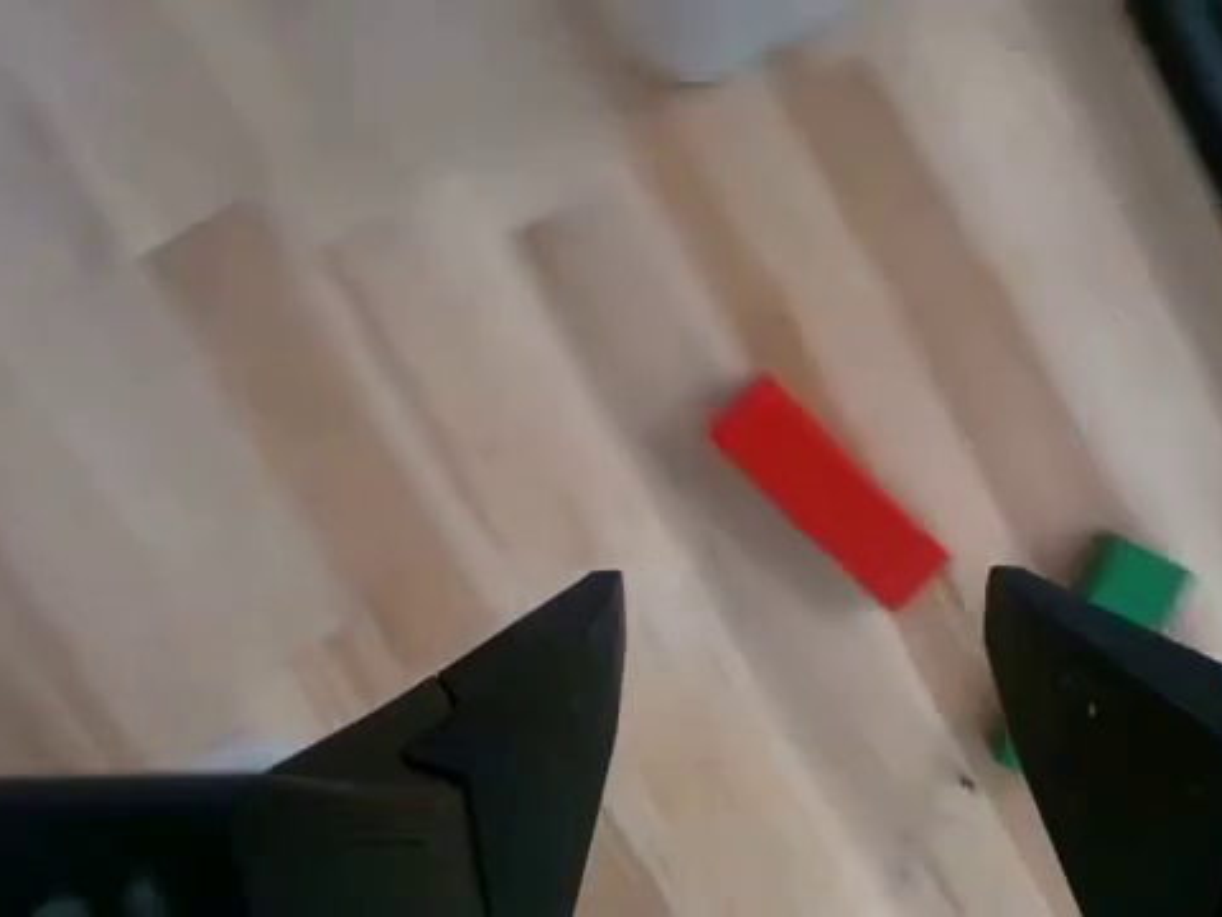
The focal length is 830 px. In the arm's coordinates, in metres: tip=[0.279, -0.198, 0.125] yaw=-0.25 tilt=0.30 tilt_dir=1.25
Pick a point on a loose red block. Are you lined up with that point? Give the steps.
Loose red block: at (826, 492)
Where the gripper would land: (764, 502)
Error right in the picture ≈ 0.017 m
Error up in the picture ≈ 0.002 m
Picture right, in the arm's axes = (cos(yaw), sin(yaw)) = (cos(-0.25), sin(-0.25)) = (0.969, -0.247)
Picture up, in the arm's axes = (-sin(yaw), cos(yaw)) = (0.247, 0.969)
Move = error right · picture right + error up · picture up = 0.017 · (0.969, -0.247) + 0.002 · (0.247, 0.969) = (0.017, -0.002) m
New position = tip + move = (0.279, -0.198) + (0.017, -0.002) = (0.296, -0.200) m
Length of the move = √(0.017² + (-0.002)²) = 0.017 m
Lined up (within 0.02 m)? 0.017 < 0.02, so yes
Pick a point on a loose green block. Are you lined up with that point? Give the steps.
Loose green block: at (1134, 579)
Where the gripper would land: (764, 502)
Error right in the picture ≈ 0.113 m
Error up in the picture ≈ -0.025 m
Picture right, in the arm's axes = (cos(yaw), sin(yaw)) = (cos(-0.25), sin(-0.25)) = (0.969, -0.247)
Picture up, in the arm's axes = (-sin(yaw), cos(yaw)) = (0.247, 0.969)
Move = error right · picture right + error up · picture up = 0.113 · (0.969, -0.247) + (-0.025) · (0.247, 0.969) = (0.103, -0.052) m
New position = tip + move = (0.279, -0.198) + (0.103, -0.052) = (0.382, -0.250) m
Length of the move = √(0.103² + (-0.052)²) = 0.115 m
Lined up (within 0.02 m)? 0.115 ≥ 0.02, so no
